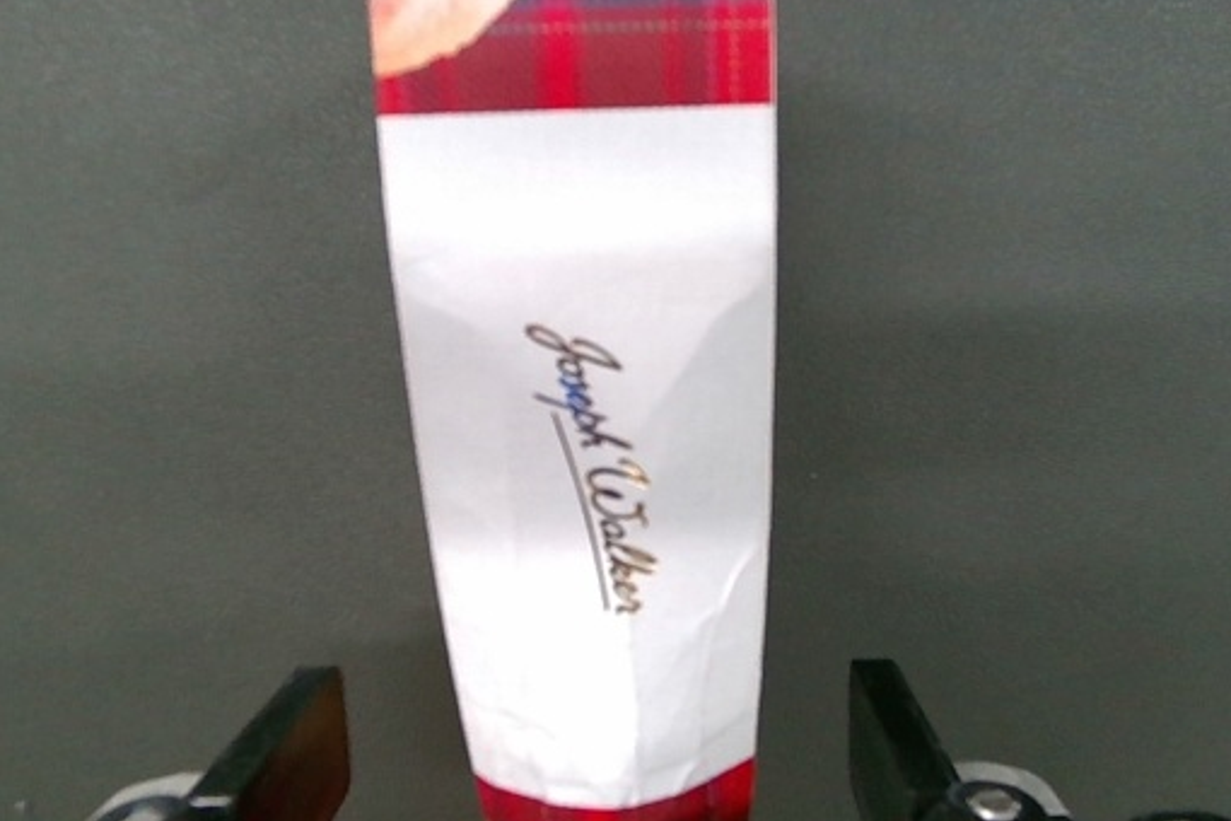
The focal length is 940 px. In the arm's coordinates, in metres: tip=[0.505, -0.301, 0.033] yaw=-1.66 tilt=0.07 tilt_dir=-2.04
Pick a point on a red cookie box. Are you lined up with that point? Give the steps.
Red cookie box: at (582, 385)
Going straight down, the gripper lands at: (588, 612)
Error right in the picture: about 0.001 m
Error up in the picture: about 0.064 m
Picture right, in the arm's axes = (cos(yaw), sin(yaw)) = (cos(-1.66), sin(-1.66)) = (-0.089, -0.996)
Picture up, in the arm's axes = (-sin(yaw), cos(yaw)) = (0.996, -0.089)
Move = error right * picture right + error up * picture up = 0.001 * (-0.089, -0.996) + 0.064 * (0.996, -0.089) = (0.064, -0.007) m
New position = tip + move = (0.505, -0.301) + (0.064, -0.007) = (0.569, -0.308) m
Length of the move = sqrt(0.064^2 + (-0.007)^2) = 0.064 m
Lined up (within 0.02 m)? 0.064 >= 0.02, so no
